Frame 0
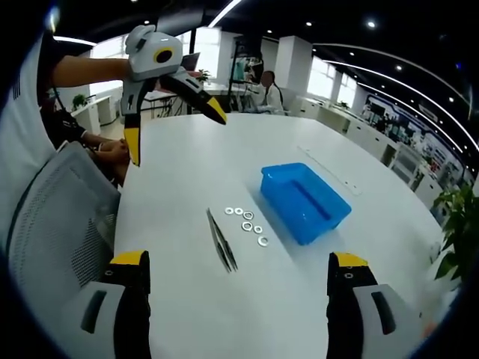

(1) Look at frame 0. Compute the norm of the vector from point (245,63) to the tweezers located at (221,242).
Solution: approximately 205.0 centimetres
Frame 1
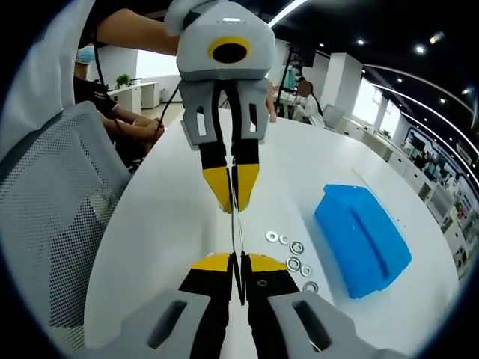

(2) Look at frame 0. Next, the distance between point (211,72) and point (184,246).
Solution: approximately 429.0 centimetres
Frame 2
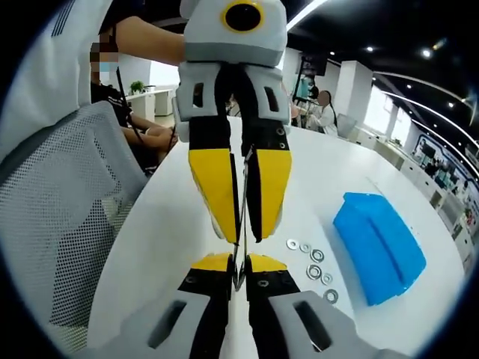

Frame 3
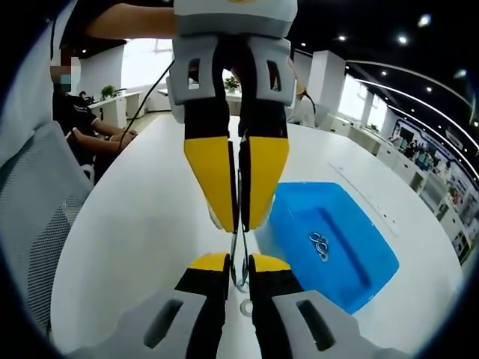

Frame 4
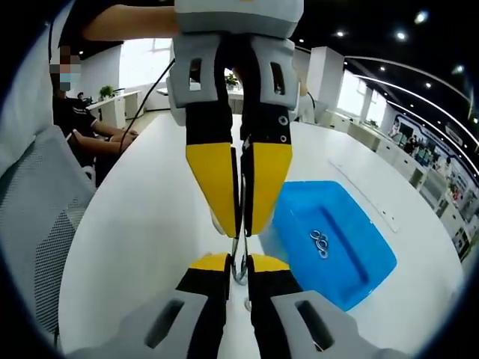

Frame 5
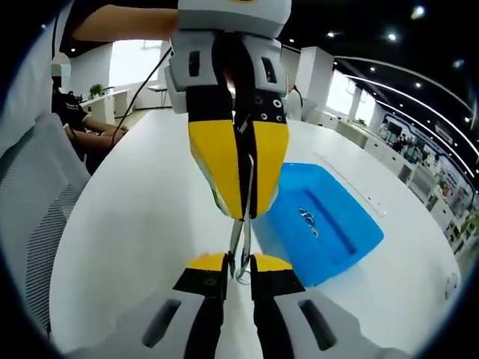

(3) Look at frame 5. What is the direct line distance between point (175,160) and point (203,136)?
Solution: approximately 24.3 centimetres
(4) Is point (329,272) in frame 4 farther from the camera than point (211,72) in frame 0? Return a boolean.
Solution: false
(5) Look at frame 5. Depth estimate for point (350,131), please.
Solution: approximately 242.4 centimetres
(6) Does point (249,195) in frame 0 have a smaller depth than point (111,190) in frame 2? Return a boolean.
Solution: false
